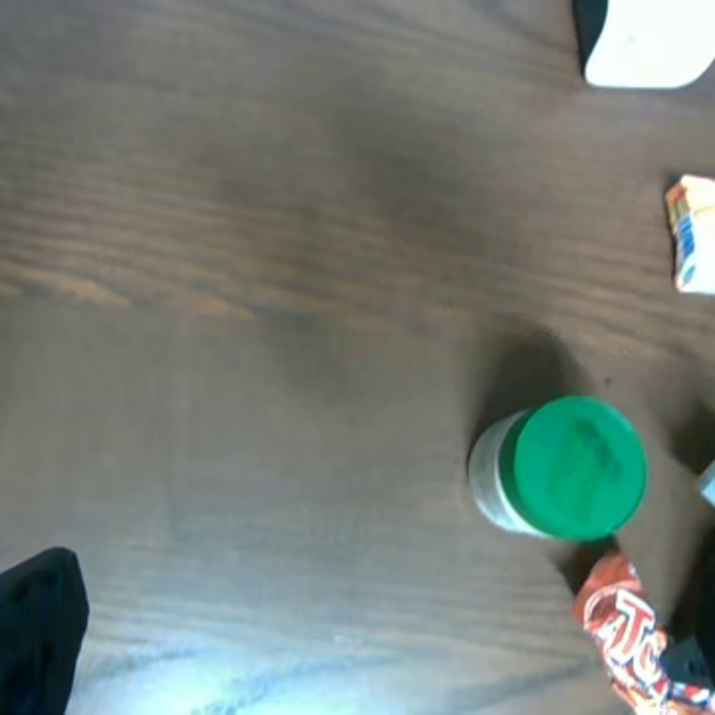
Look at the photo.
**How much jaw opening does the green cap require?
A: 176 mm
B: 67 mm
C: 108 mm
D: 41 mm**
B

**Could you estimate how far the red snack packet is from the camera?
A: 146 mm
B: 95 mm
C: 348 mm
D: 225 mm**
C

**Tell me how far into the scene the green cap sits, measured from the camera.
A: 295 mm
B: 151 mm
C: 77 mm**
A

